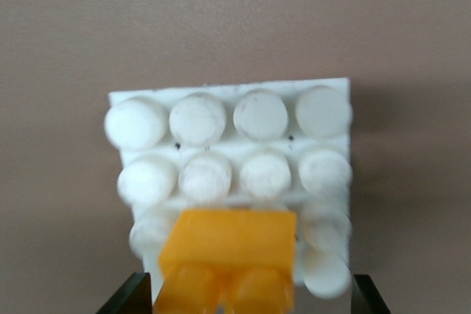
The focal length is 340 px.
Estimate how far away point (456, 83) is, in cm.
18.6
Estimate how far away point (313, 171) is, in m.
0.18
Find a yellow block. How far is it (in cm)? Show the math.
Location: (228, 258)
Endpoints: (162, 272), (290, 277)
Size in pixels = √((290 − 162)² + (277 − 272)²) = 128 px
Actual size ≈ 5.8 cm
Depth = focal length × actual size ÷ size in pixels = 340 × 5.8 ÷ 128 = 15.4 cm
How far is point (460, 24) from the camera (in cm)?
17.7
